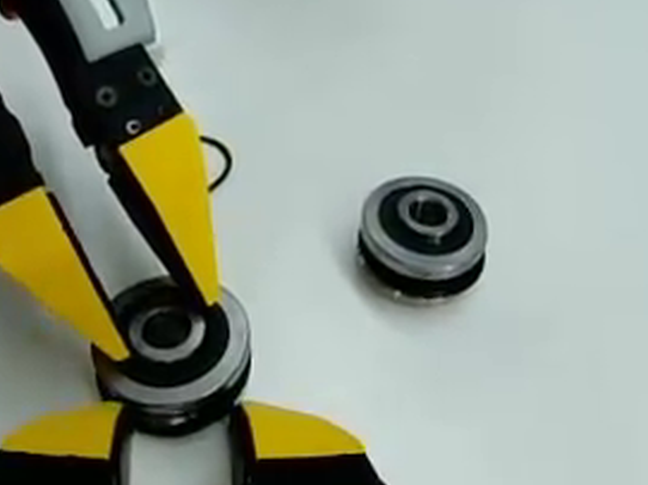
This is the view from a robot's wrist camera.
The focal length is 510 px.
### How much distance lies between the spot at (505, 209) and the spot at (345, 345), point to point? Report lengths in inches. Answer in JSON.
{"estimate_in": 3.5}

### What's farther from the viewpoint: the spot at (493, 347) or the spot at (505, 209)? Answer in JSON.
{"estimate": "spot at (505, 209)"}

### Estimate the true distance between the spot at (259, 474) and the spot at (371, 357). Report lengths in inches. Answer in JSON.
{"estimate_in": 2.6}

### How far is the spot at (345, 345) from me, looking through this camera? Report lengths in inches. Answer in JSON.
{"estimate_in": 5.8}

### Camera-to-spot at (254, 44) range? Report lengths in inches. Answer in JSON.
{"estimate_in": 10.8}

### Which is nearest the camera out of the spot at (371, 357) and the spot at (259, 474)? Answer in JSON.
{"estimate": "spot at (259, 474)"}

